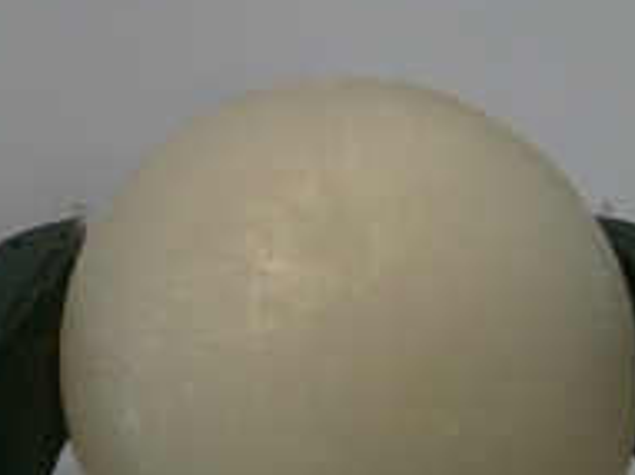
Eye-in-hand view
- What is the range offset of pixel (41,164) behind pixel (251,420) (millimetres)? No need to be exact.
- ~89 millimeters.
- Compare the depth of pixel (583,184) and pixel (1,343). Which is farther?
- Pixel (583,184).
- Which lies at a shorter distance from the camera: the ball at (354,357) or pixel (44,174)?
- The ball at (354,357).
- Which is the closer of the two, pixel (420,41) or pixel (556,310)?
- Pixel (556,310).
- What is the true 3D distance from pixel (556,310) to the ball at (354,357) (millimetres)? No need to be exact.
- ~22 millimeters.
